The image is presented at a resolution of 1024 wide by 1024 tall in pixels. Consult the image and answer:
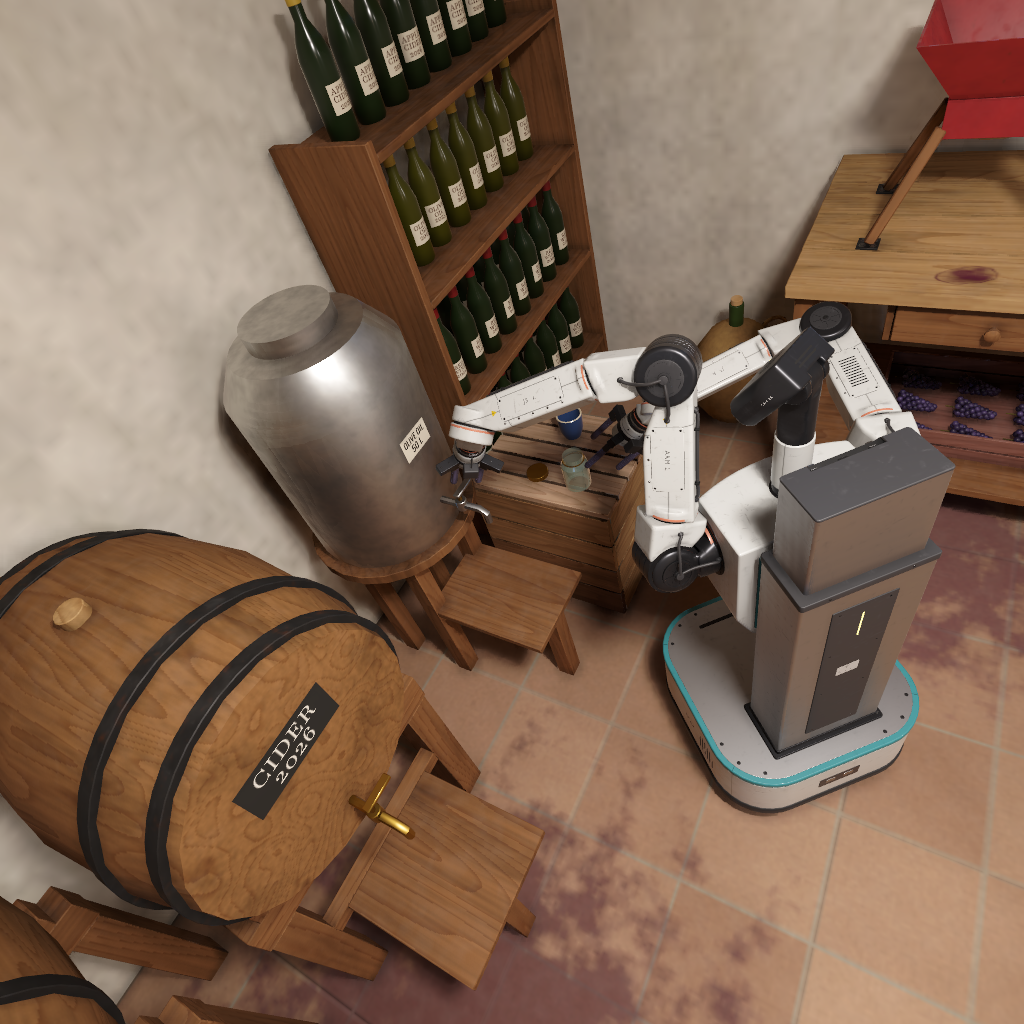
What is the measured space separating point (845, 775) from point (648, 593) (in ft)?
2.555

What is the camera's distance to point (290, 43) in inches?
60.74

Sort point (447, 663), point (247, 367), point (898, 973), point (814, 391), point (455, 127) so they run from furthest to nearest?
1. point (447, 663)
2. point (455, 127)
3. point (898, 973)
4. point (247, 367)
5. point (814, 391)

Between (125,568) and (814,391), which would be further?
(125,568)

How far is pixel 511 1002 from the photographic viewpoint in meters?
1.530

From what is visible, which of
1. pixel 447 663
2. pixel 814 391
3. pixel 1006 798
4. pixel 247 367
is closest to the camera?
pixel 814 391

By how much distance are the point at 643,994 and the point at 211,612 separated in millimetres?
1285

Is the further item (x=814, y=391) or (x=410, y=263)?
(x=410, y=263)

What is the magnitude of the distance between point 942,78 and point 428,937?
2075 millimetres

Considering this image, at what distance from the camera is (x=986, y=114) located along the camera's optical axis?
4.619 feet

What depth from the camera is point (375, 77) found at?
1541 millimetres

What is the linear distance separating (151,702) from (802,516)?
0.962 metres

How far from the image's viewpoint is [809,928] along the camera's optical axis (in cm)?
149.2

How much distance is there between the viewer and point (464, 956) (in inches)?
52.48

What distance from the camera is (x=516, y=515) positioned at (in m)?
1.973

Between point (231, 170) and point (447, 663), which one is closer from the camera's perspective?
point (231, 170)

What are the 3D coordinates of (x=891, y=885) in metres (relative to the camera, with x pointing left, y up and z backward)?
(-0.864, -0.850, -1.508)

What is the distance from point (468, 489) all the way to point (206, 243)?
832 millimetres

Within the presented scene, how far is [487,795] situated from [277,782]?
3.115 feet

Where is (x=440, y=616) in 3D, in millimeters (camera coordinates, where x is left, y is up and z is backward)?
(202, -295, -1868)

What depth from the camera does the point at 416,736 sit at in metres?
1.570

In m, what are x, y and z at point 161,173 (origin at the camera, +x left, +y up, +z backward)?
(0.718, 0.693, -1.357)

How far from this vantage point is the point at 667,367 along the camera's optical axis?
1.071 m
